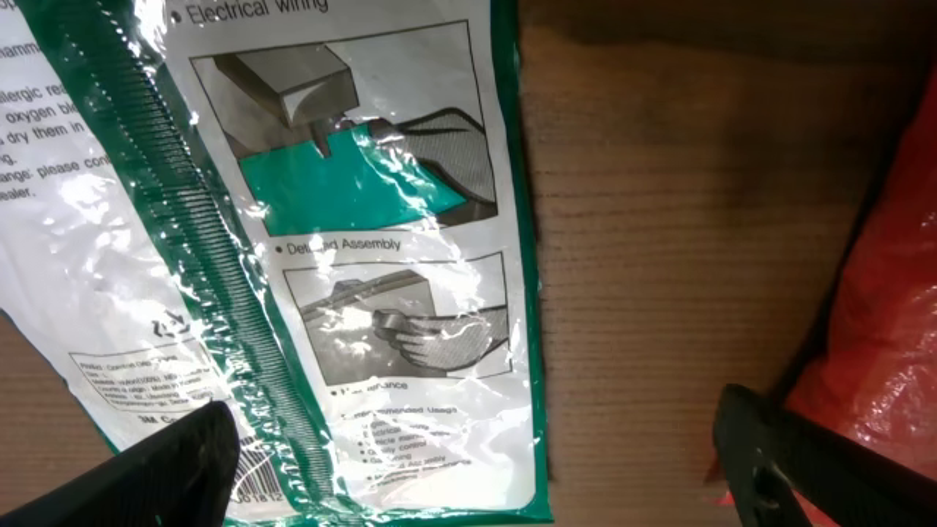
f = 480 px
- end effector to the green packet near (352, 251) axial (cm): 2.5
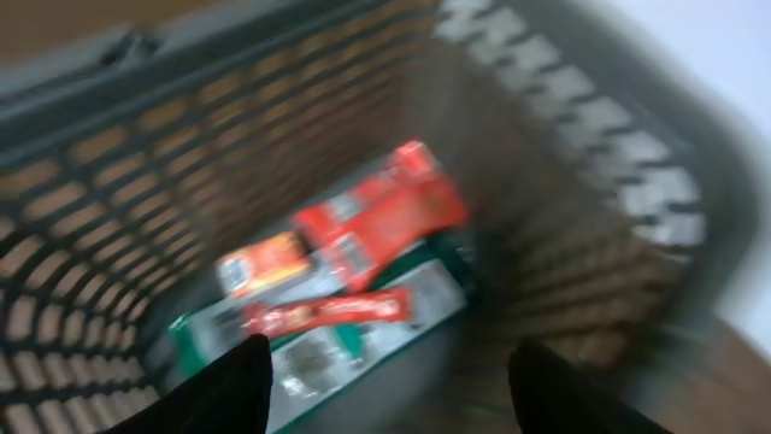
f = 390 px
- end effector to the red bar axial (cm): 22.4
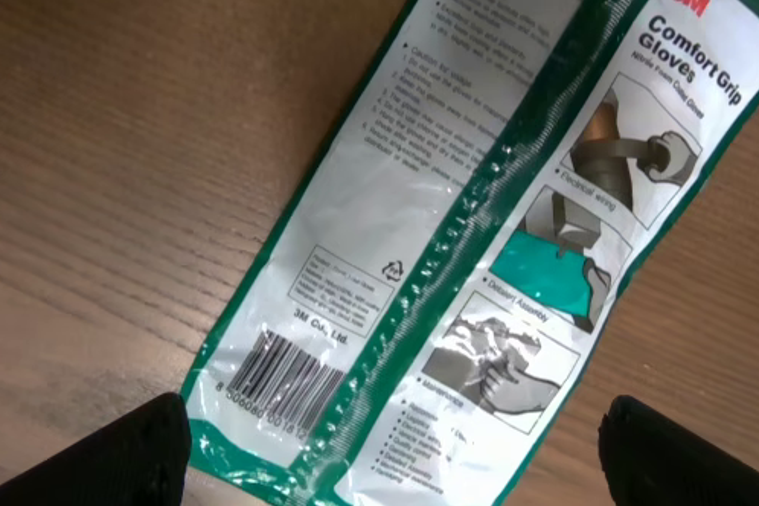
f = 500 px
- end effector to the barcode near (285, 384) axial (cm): 7.7
